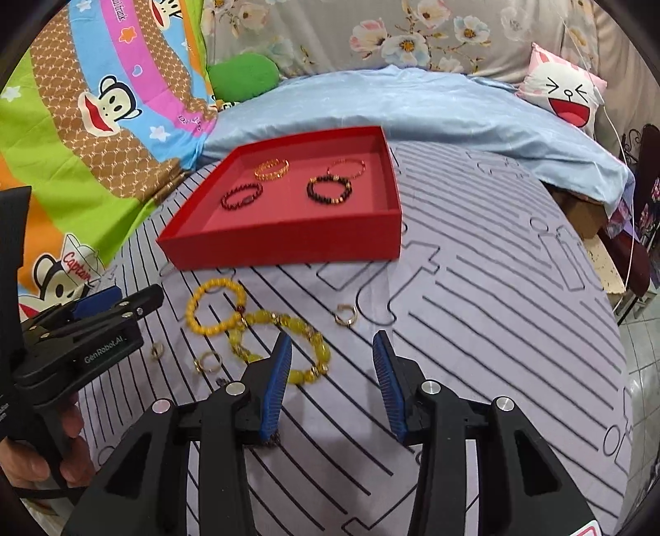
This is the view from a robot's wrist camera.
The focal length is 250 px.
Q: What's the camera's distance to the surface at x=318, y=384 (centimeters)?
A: 16.2
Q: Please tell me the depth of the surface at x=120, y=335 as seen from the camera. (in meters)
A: 0.099
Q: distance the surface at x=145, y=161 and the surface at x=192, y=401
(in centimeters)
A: 56.3
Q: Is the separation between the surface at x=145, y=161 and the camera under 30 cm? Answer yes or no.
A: No.
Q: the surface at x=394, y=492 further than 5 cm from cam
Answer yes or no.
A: Yes.
